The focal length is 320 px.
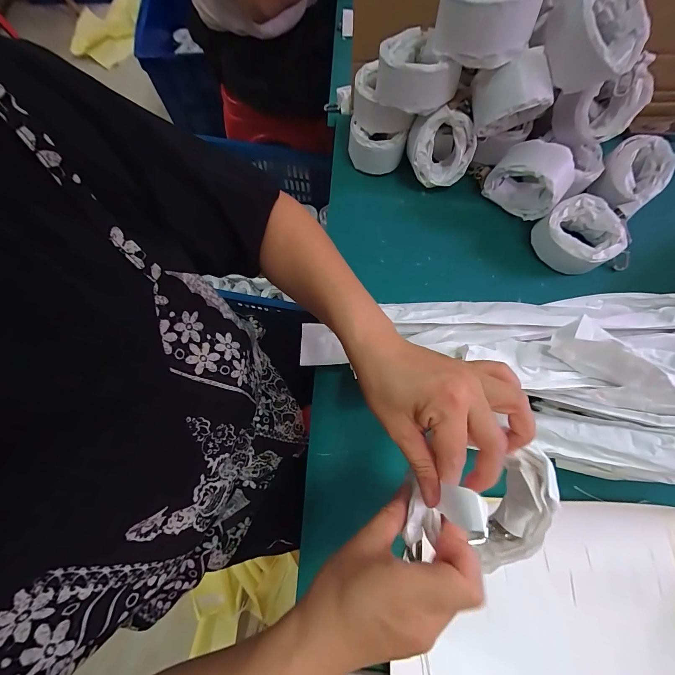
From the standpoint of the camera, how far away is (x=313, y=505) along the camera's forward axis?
0.36m

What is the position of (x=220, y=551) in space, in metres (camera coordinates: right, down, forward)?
(-0.150, 0.276, 0.412)

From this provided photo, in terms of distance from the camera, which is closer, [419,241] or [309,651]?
[309,651]

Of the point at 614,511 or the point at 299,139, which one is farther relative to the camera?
the point at 299,139

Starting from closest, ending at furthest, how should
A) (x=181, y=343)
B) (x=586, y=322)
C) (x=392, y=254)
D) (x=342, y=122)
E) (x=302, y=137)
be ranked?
1. (x=181, y=343)
2. (x=586, y=322)
3. (x=392, y=254)
4. (x=342, y=122)
5. (x=302, y=137)

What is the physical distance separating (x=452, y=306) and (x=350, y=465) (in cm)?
23.1

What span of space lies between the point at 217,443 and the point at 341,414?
0.19 meters

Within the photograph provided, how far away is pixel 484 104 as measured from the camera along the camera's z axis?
0.38m

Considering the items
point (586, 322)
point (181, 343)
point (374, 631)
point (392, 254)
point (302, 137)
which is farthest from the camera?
point (302, 137)

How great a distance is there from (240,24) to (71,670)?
103.2 centimetres

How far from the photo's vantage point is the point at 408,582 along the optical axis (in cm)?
18.6

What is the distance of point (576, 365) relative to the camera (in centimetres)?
34.1

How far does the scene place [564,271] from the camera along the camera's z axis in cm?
45.3

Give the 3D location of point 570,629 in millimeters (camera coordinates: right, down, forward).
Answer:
(241, 303, 331)

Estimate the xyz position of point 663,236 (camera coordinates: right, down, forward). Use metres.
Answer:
(0.486, -0.151, 0.476)

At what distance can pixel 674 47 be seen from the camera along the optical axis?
0.48 meters

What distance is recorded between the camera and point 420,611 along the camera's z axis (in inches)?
7.02

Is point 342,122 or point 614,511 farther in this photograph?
point 342,122

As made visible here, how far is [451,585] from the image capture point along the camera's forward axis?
17.8cm

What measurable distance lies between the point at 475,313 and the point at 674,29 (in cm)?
52.4

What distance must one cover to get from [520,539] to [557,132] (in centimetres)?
52.7

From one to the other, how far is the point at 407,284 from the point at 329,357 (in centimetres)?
15.7

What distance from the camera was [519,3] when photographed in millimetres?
302
